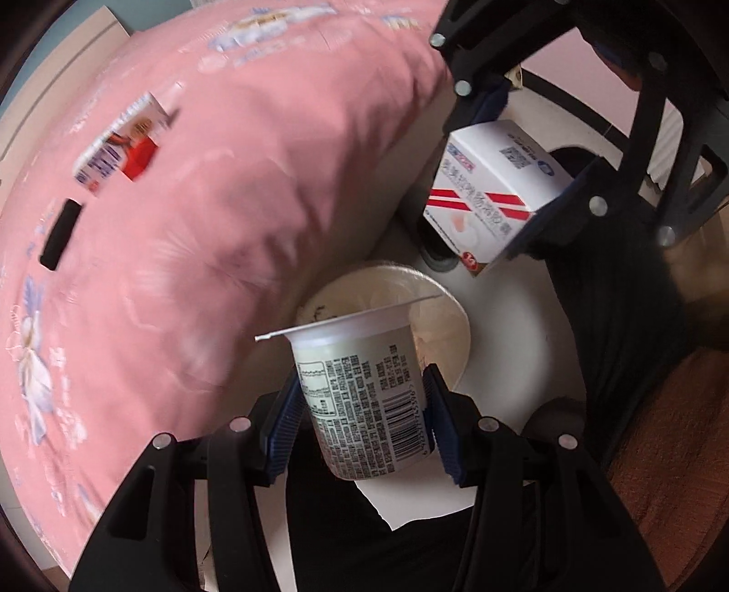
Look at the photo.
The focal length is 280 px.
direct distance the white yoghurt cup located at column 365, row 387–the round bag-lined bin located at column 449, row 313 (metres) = 0.36
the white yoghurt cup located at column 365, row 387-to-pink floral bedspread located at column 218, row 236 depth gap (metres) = 0.06
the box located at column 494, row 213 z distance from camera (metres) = 0.09
